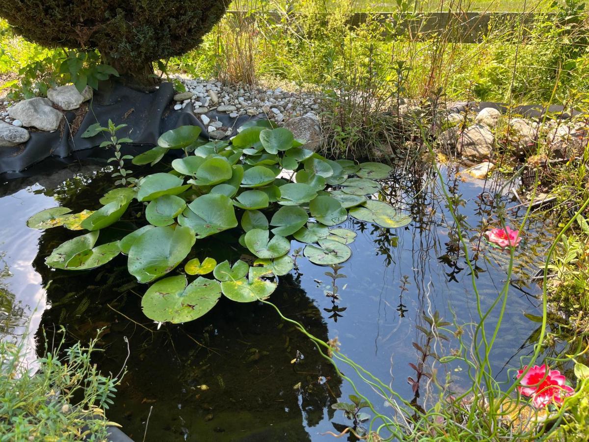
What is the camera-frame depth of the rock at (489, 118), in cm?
358.0
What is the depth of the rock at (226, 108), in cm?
406.6
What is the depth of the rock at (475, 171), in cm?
327.7
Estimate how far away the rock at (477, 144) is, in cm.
348.6
